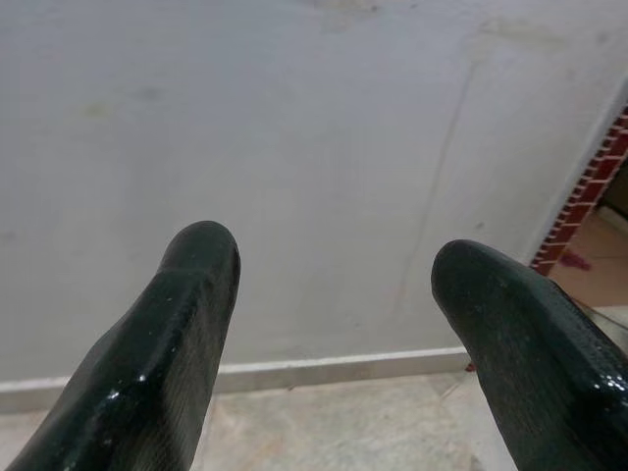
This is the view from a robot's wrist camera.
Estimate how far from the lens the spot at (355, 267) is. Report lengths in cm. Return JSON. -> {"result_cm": 80.6}
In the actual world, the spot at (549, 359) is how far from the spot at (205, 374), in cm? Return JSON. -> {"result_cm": 5.9}
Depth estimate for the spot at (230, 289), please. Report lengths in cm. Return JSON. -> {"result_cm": 9.2}
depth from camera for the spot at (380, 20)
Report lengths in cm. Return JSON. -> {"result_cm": 54.4}
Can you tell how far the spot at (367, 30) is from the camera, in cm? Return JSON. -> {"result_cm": 54.8}
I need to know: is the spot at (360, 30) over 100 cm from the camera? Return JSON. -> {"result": false}
